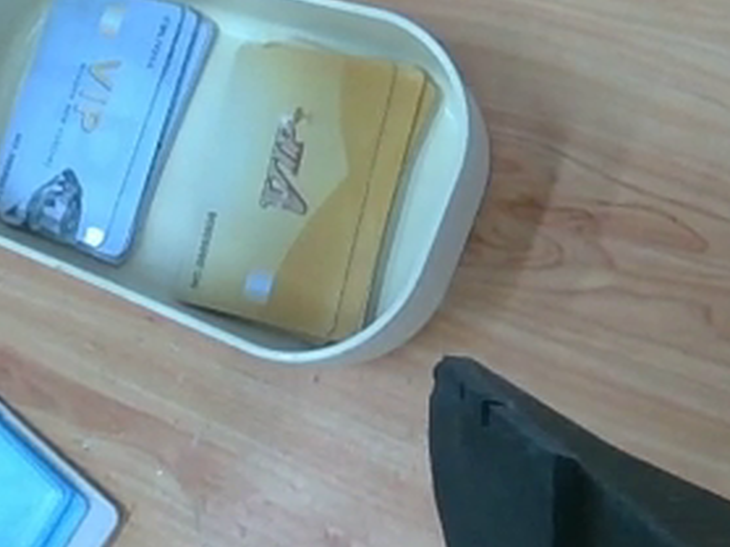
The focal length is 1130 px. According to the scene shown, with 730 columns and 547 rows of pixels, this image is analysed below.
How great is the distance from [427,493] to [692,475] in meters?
0.071

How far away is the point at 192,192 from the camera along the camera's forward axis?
14.43 inches

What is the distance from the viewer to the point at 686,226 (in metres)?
0.327

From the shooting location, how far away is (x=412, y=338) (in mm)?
345

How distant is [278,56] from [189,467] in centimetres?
13.5

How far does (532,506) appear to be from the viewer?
0.373 feet

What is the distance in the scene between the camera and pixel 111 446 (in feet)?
1.213

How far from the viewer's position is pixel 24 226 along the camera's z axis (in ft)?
1.247

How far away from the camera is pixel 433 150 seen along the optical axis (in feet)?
1.128

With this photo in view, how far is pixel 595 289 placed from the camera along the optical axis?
33.2cm

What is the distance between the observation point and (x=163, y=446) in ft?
1.195

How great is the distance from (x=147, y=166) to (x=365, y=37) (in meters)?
0.084

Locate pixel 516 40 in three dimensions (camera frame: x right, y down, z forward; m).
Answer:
(0.044, -0.070, 0.349)

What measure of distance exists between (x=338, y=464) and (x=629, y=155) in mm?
123

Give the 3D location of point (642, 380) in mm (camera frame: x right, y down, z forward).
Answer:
(73, 29, 325)

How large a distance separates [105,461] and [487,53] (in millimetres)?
180

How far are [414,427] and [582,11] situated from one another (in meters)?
0.132

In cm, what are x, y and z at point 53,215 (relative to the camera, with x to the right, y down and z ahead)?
(-10.7, -2.0, 37.5)
